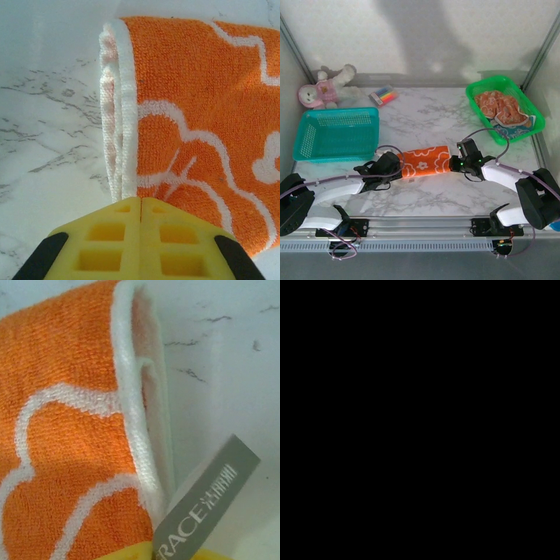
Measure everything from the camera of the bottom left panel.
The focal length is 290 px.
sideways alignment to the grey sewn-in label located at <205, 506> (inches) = right: 0.4
